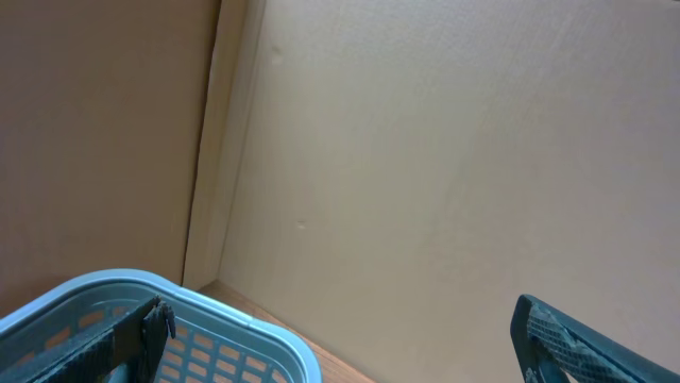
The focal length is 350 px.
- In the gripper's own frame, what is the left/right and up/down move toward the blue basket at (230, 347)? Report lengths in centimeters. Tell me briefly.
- It's 13.1 cm to the left and 27.1 cm down.
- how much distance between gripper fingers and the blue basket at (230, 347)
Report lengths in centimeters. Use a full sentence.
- From the end effector fingertips to the blue basket at (230, 347) it is 36.9 cm.
